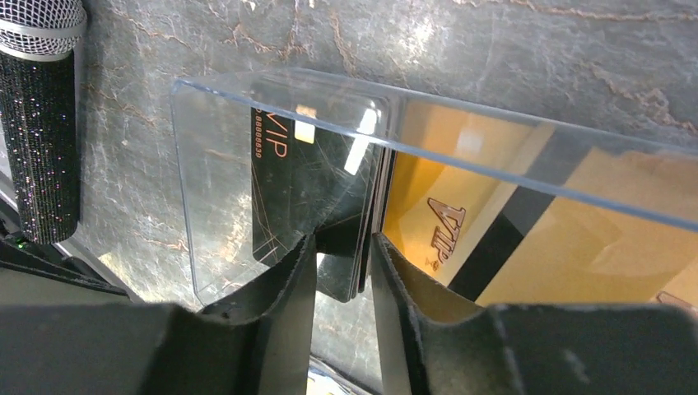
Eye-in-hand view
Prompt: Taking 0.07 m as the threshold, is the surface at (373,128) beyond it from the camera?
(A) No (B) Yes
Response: (B) Yes

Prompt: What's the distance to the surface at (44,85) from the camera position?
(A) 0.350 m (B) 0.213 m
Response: (B) 0.213 m

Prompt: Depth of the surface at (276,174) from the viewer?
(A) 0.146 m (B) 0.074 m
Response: (A) 0.146 m

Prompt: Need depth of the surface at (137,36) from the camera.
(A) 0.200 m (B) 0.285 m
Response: (A) 0.200 m

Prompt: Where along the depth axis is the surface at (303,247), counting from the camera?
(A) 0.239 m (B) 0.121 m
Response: (B) 0.121 m

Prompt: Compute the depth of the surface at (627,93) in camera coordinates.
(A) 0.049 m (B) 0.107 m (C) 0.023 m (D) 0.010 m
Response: (B) 0.107 m

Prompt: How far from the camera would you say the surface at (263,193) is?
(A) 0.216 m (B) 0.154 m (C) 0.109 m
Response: (B) 0.154 m

